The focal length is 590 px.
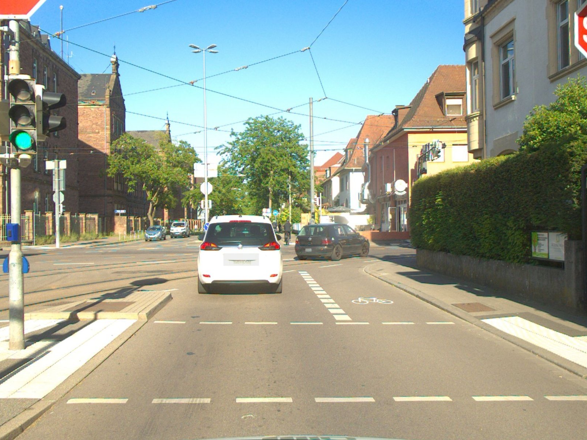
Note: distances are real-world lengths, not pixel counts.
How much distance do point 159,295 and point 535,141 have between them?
7852 mm

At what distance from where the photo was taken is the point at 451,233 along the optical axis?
14720 mm

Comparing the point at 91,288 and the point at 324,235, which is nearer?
the point at 91,288

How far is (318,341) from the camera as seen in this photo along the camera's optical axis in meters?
7.62

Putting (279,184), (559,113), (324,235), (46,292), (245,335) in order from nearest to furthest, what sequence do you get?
(245,335) → (559,113) → (46,292) → (324,235) → (279,184)

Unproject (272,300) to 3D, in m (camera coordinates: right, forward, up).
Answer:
(-0.43, 11.68, -1.50)

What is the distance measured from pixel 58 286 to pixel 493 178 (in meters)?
10.3

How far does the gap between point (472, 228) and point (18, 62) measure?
9.90m

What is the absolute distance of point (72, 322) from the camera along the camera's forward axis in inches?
341

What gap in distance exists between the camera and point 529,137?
11958mm

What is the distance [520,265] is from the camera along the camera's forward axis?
11158 millimetres

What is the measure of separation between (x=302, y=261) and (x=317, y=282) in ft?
25.0

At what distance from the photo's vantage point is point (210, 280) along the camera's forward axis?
38.2ft

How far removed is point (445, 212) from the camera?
15045mm

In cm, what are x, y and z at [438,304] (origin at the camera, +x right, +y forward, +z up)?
(265, 1089, -146)

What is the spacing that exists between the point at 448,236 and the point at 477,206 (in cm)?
205

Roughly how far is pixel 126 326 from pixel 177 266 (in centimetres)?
1197

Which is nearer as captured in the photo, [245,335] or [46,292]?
[245,335]

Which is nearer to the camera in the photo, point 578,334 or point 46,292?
point 578,334

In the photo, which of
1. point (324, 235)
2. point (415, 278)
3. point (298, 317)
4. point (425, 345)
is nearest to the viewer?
point (425, 345)

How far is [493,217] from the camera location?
12.2 m

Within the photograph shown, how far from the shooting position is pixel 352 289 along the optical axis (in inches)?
532

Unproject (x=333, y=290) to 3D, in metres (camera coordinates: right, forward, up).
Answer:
(0.87, 13.11, -1.48)
